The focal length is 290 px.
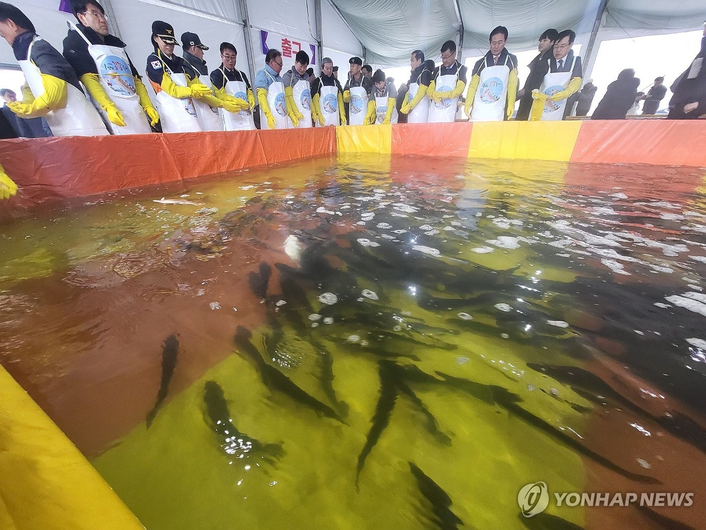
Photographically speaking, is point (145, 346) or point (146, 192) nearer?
point (145, 346)

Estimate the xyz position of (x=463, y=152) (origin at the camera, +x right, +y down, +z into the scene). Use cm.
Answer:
(171, -175, 448)

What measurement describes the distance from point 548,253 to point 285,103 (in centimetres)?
553

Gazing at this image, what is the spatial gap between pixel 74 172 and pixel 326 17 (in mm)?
9670

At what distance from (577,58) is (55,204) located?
6638 mm

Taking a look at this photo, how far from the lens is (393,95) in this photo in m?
7.32

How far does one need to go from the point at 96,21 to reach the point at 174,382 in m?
4.30

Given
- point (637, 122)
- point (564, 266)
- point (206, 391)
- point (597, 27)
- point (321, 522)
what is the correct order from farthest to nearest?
1. point (597, 27)
2. point (637, 122)
3. point (564, 266)
4. point (206, 391)
5. point (321, 522)

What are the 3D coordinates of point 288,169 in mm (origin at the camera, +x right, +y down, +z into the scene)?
(-836, -1236, 3748)

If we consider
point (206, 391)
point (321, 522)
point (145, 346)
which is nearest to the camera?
point (321, 522)

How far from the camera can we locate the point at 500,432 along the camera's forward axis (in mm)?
619

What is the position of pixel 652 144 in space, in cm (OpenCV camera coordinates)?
(351, -141, 338)

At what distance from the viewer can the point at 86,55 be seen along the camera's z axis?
3117 mm

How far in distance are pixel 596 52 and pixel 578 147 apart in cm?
635

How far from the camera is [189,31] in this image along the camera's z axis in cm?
603

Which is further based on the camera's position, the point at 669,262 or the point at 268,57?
the point at 268,57

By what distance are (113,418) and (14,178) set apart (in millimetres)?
2582

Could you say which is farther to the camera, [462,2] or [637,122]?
[462,2]

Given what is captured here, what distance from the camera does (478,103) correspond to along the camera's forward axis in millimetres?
4914

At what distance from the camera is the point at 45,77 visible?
2.58 m

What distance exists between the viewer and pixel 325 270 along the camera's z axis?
4.18ft

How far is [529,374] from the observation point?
75 cm

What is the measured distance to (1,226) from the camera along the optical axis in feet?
6.19
